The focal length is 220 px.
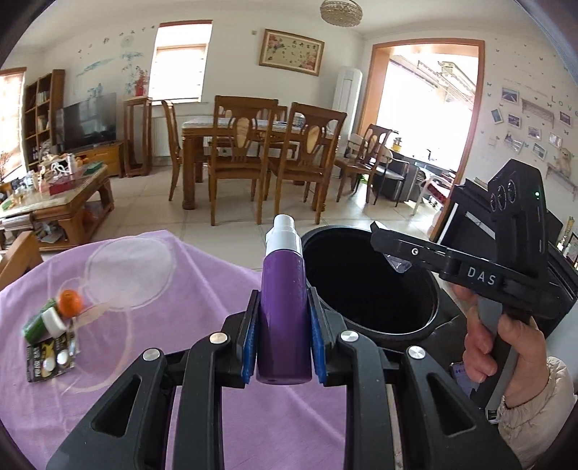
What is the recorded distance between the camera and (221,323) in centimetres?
23.3

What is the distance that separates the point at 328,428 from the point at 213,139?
1596mm

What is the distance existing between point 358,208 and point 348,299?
2281 millimetres

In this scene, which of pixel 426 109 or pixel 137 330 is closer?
pixel 137 330

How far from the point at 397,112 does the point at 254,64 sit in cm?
275.1

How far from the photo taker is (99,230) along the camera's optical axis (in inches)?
56.88

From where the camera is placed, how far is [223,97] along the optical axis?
3.827 feet

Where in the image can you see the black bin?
[364, 325]

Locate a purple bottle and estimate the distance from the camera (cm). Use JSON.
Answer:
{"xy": [283, 315], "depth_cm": 9.6}

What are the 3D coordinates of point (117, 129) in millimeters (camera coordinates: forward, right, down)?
(2213, -2366, -1603)

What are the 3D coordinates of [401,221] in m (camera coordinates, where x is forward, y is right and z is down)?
(2.549, 1.493, -0.260)

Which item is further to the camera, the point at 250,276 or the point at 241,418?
the point at 250,276

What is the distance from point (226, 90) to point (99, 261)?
3414mm

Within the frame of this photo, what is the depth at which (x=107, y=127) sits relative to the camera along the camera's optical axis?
6.982 feet

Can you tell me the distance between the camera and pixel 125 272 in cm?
26.2

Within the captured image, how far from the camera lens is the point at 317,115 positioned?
55.68 inches

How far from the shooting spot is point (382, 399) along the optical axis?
47mm

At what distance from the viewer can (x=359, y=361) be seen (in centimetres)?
6.4

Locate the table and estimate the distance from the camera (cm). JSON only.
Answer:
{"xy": [180, 301], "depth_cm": 24.7}

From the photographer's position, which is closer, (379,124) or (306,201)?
(306,201)
